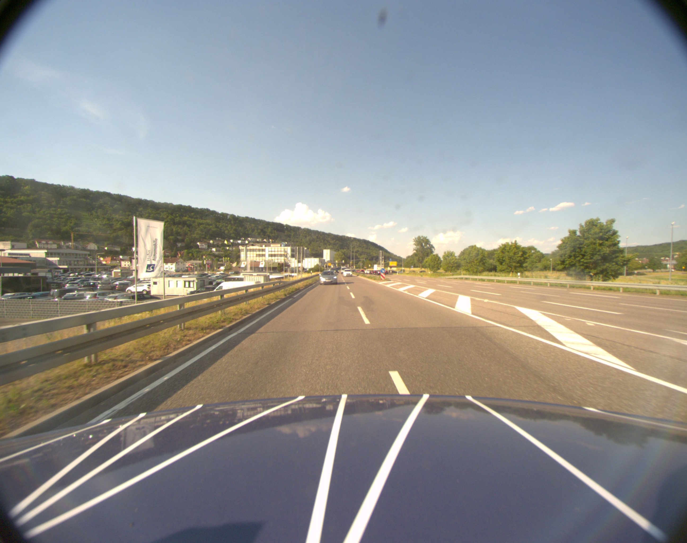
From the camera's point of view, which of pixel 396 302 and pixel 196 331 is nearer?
pixel 196 331

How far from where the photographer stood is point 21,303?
20.3m

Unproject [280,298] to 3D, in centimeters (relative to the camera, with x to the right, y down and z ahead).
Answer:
(-334, 128, 1256)

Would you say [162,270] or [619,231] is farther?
[619,231]

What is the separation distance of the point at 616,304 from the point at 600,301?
33.7 inches

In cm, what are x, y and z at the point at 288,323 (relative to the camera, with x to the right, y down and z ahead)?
(-174, 151, 740)

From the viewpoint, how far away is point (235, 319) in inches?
294

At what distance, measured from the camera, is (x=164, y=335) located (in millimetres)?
4647

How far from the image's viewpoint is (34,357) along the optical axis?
4.13 m

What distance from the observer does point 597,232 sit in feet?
103

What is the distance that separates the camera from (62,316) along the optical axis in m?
20.1

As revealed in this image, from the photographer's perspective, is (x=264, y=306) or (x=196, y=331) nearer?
(x=196, y=331)

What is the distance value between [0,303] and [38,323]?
873cm

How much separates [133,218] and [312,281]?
16.2 m

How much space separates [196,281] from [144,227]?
71.2 ft

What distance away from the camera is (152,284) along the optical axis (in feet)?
119

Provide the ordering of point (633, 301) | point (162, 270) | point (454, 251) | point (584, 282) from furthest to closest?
point (454, 251)
point (584, 282)
point (162, 270)
point (633, 301)

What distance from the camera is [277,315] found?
8.86 m

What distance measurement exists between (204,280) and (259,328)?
3620 centimetres

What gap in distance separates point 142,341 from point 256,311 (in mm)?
4703

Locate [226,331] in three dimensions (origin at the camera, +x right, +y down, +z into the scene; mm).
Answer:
(-3078, 1488, 6271)

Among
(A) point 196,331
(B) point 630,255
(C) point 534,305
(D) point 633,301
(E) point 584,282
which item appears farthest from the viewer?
(B) point 630,255

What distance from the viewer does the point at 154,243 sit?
54.6 ft
